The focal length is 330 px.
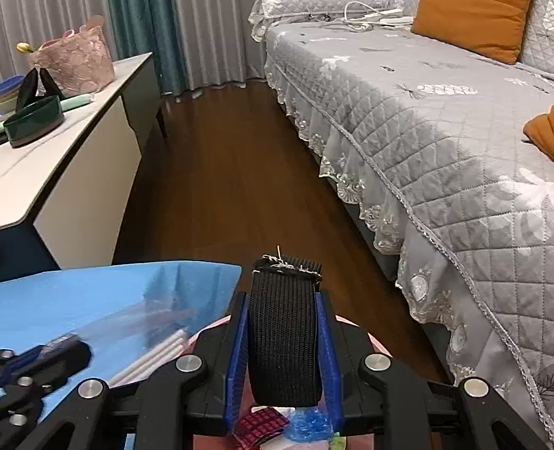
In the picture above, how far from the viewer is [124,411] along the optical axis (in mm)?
64

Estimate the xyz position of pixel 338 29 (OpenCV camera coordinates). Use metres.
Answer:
(0.239, -0.766, 1.106)

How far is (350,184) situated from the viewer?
680 mm

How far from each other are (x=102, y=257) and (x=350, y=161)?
51.9 cm

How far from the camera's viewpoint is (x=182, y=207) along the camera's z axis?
0.99 m

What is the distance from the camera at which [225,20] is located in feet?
5.67

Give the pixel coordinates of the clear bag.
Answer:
(143, 321)

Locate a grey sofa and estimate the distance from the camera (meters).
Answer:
(468, 128), 0.356 meters

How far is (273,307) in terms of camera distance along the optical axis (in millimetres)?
117

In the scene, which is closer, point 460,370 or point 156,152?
point 460,370

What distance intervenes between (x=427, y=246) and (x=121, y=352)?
0.40 m

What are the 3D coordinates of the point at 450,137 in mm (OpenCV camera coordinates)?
(213, -108, 354)

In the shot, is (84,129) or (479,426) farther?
(84,129)

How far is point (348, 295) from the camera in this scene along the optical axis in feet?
2.25

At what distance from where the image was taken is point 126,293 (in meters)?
0.34

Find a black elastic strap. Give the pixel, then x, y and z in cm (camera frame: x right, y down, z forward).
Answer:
[283, 331], at (0.2, 3.8, 11.3)

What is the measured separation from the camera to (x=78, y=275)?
1.172 feet

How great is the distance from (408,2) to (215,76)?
128.4cm

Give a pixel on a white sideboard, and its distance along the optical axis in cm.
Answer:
[31, 176], 38.3 cm

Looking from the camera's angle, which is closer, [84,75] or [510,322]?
[510,322]

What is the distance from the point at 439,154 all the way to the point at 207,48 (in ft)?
6.23
